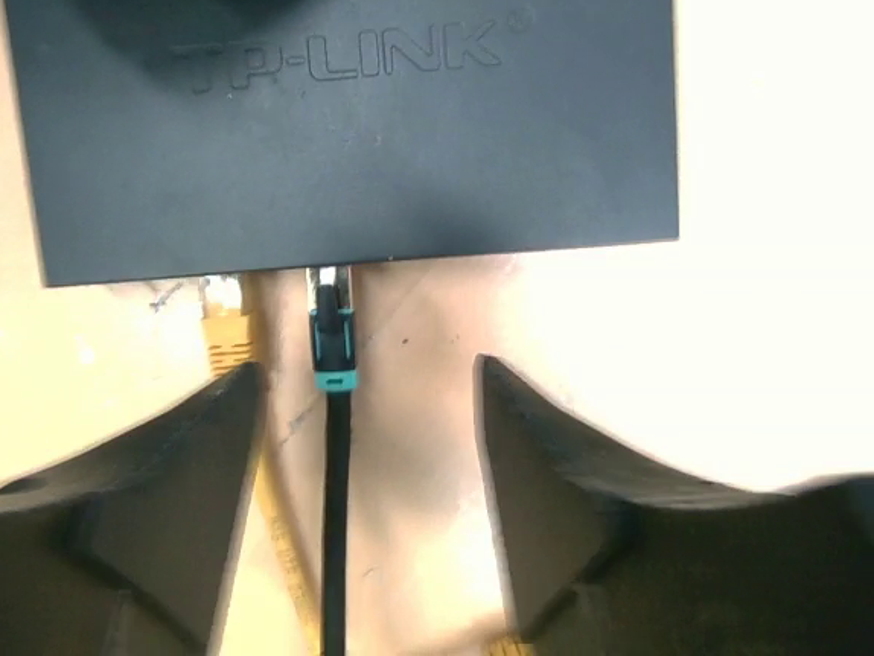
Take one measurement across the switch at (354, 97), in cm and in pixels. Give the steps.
Real span ≈ 15.6 cm
Edge pixels: (19, 106), (675, 89)
Span in pixels = √((675 − 19)² + (106 − 89)²) = 656 px
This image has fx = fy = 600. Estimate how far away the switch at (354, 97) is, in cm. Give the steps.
Distance = focal length × real span ÷ span in pixels = 600 × 15.6 ÷ 656 = 14.3 cm
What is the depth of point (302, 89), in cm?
14.1
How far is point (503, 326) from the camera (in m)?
0.171
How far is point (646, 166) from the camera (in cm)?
14.0
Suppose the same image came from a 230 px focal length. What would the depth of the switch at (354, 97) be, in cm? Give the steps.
Distance = focal length × real span ÷ span in pixels = 230 × 15.6 ÷ 656 = 5.5 cm
